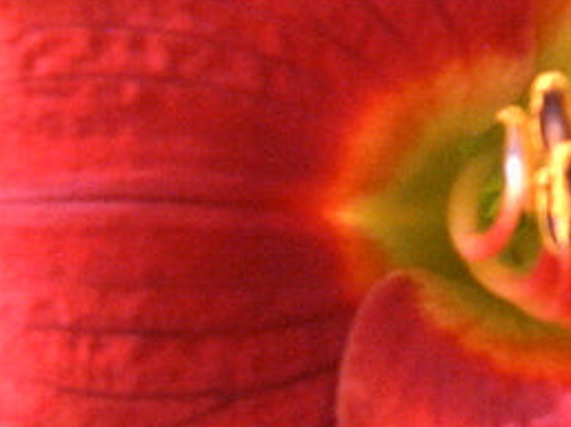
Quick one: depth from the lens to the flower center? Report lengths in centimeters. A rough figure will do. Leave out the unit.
28
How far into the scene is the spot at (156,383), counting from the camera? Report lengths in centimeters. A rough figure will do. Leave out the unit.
27
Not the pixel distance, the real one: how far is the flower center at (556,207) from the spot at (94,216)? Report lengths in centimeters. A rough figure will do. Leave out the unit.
4
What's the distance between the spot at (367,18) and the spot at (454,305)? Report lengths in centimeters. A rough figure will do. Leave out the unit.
3
